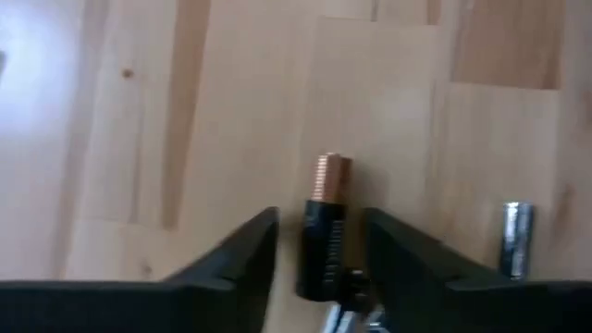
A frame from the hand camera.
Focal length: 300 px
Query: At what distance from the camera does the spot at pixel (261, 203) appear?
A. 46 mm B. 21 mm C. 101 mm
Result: C
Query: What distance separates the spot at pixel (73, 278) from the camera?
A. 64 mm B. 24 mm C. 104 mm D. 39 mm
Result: C
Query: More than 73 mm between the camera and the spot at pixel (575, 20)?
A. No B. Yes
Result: B
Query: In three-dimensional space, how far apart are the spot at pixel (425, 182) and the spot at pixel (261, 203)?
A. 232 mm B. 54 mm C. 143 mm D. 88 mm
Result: B
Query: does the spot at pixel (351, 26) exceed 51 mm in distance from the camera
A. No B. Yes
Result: B
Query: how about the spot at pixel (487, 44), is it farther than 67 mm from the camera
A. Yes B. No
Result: A
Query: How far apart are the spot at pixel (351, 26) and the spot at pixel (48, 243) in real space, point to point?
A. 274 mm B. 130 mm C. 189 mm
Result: B
